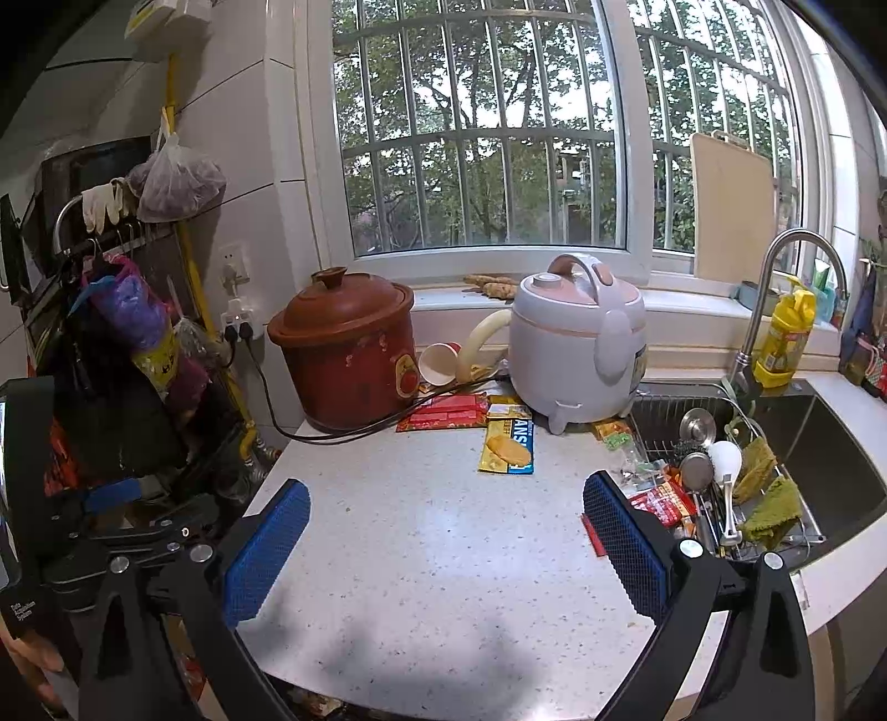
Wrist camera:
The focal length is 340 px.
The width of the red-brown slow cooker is 20 cm.
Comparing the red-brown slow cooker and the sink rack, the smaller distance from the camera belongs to the red-brown slow cooker.
